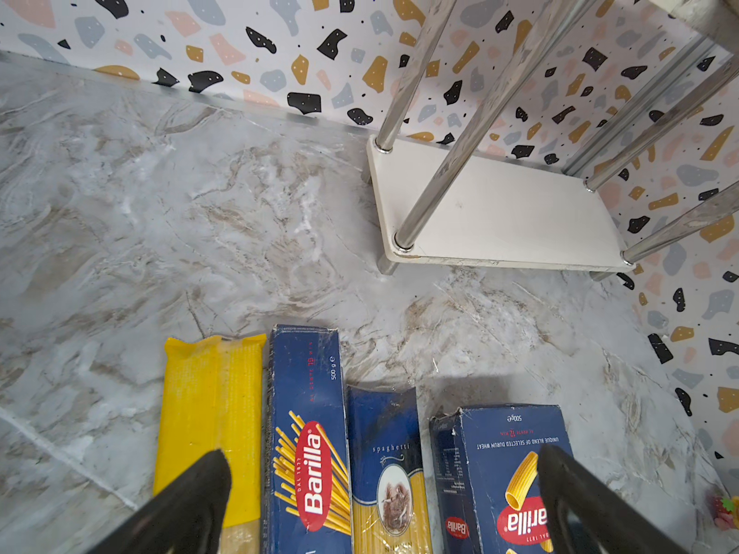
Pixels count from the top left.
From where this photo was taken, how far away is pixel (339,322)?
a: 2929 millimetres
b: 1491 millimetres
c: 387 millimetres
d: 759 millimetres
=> c: 387 millimetres
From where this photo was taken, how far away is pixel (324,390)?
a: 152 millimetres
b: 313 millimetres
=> b: 313 millimetres
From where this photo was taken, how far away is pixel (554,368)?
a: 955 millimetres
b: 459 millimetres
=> b: 459 millimetres
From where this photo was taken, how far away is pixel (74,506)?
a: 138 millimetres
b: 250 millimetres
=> b: 250 millimetres
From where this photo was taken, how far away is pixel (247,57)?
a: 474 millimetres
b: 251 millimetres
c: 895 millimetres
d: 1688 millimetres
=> a: 474 millimetres
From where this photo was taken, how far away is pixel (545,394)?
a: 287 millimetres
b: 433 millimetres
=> b: 433 millimetres
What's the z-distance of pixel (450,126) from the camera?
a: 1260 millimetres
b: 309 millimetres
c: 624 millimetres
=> c: 624 millimetres
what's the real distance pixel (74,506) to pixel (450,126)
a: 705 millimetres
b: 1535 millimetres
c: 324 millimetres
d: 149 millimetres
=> a: 705 millimetres
